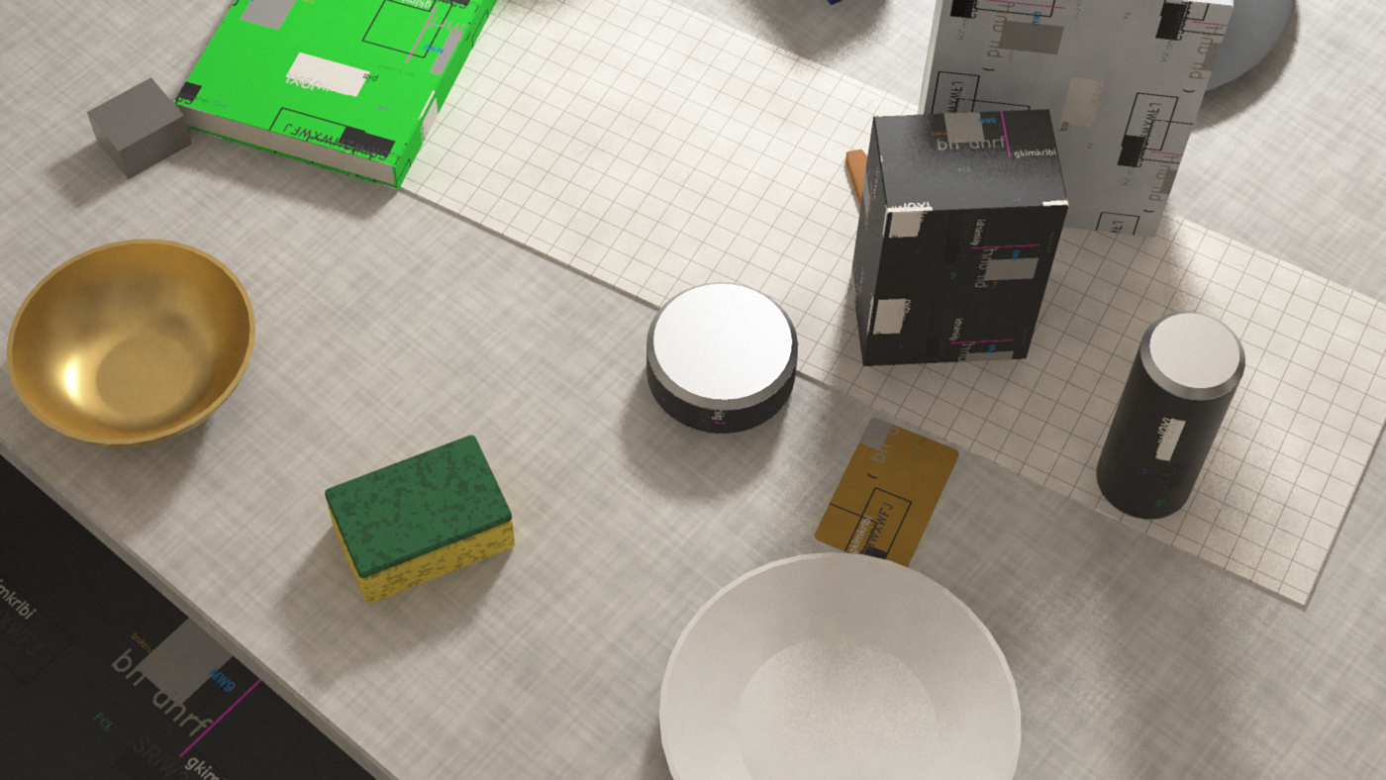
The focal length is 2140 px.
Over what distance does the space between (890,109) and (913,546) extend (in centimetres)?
30.6

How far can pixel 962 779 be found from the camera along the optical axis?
1.08m

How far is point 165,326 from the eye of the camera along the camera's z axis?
123.0 cm

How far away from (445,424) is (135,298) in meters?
0.20

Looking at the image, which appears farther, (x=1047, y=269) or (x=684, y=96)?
(x=684, y=96)

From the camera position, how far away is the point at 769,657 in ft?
3.69

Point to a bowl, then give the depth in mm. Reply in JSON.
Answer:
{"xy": [131, 342], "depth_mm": 1224}

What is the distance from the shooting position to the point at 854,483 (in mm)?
1187

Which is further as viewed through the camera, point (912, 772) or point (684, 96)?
point (684, 96)

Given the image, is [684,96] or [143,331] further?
[684,96]

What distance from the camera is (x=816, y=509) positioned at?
1.18 meters

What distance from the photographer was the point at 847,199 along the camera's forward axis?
129.0 cm

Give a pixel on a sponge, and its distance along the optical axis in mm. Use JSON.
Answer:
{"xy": [421, 518], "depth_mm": 1130}

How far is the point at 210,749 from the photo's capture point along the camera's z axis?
1839 mm

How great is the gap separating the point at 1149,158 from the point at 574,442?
0.36 metres

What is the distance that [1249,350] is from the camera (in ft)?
4.06

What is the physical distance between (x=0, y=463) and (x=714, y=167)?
2.787 feet

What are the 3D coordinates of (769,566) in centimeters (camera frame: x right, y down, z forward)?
(4.1, 9.4, 113.2)

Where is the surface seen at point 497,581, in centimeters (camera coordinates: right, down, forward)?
(-10.5, 10.3, 115.2)
